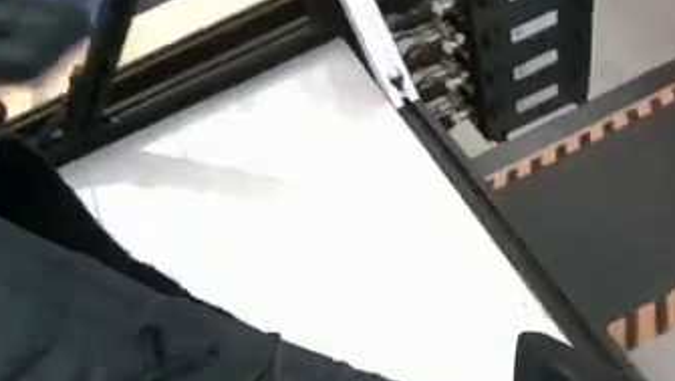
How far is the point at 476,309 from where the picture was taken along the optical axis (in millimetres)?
349

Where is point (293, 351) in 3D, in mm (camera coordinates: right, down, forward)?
(-24, 88, 349)

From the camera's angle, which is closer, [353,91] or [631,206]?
[353,91]

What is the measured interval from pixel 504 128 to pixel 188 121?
333mm

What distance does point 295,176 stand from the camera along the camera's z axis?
463 mm

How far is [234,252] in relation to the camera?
0.43 meters

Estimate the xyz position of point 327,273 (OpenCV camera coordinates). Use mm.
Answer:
(-6, 51, 394)

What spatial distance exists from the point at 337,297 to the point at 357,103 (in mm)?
177

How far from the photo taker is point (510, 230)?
38.1cm

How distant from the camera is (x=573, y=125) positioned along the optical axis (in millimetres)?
1638

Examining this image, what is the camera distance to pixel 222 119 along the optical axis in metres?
0.54

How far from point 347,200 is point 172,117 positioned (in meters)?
0.20

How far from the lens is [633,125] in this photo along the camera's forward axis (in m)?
1.59

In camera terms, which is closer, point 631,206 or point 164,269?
point 164,269

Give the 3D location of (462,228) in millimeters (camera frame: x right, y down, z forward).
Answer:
(75, 24, 391)

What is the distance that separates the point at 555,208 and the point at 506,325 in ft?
3.93

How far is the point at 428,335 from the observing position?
0.35 meters

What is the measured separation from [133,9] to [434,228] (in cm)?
27.6

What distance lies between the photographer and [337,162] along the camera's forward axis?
0.46 m

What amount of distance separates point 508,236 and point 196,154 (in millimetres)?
254

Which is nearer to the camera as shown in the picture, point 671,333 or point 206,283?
point 206,283
